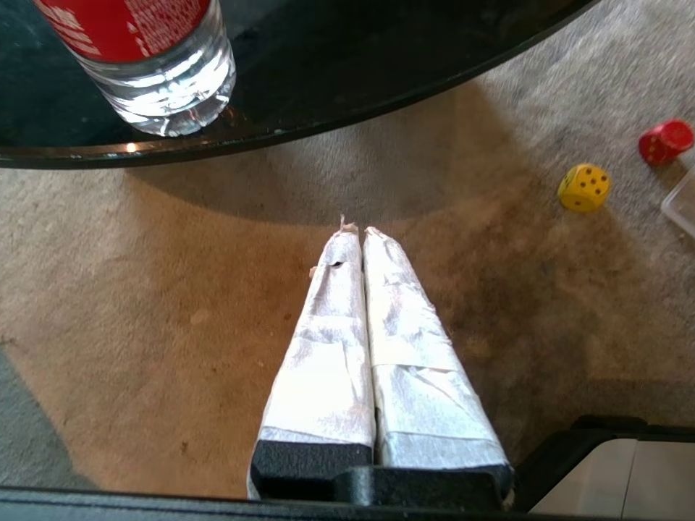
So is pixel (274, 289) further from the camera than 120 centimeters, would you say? no
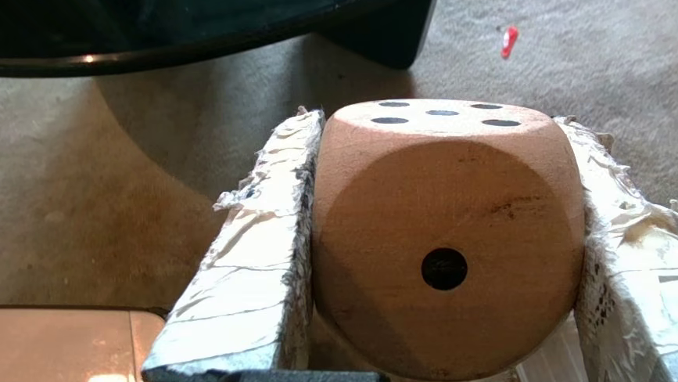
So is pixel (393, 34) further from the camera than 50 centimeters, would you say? yes
